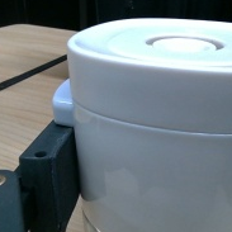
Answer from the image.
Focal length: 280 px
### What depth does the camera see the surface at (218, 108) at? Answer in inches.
2.2 in or so.

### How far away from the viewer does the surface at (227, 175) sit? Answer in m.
Estimated at 0.062 m.

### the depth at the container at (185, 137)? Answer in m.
Somewhere near 0.059 m.

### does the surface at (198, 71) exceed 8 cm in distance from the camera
No

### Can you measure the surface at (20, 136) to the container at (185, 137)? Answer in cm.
It's about 24.6 cm.

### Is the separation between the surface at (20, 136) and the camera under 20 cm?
No

